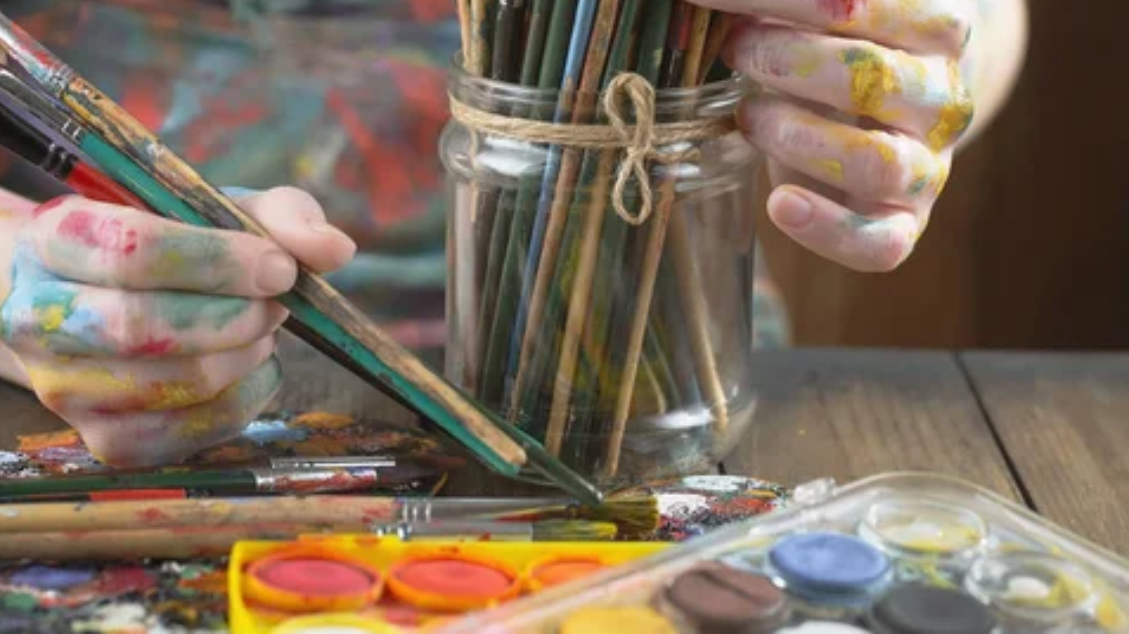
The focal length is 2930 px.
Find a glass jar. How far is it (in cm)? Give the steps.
Position in the image: (602, 277)
Edges: (540, 93), (668, 471)
Size in pixels = √((668 − 540)² + (471 − 93)²) = 399 px
Actual size ≈ 11.6 cm
Distance from the camera = focal length × actual size / size in pixels = 2930 × 11.6 / 399 = 85.2 cm
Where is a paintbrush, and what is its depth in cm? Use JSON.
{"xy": [204, 512], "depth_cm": 78.7}
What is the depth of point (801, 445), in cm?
93.1
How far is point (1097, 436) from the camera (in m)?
0.945
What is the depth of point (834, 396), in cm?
97.7
